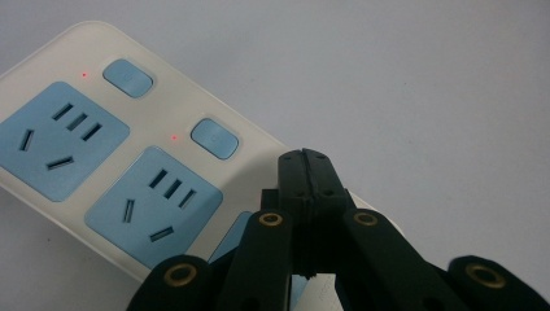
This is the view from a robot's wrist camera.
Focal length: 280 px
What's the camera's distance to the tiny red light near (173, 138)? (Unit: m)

The tiny red light near (173, 138) sits about 0.109 meters away.

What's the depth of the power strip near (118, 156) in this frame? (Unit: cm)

The power strip near (118, 156) sits about 10.0 centimeters away.

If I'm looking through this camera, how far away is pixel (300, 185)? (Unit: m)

Estimated at 0.083 meters.

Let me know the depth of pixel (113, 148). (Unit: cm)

10.1 centimeters.

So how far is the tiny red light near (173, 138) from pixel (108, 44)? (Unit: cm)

It comes to 4.8 centimeters.

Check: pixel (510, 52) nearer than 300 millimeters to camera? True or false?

true

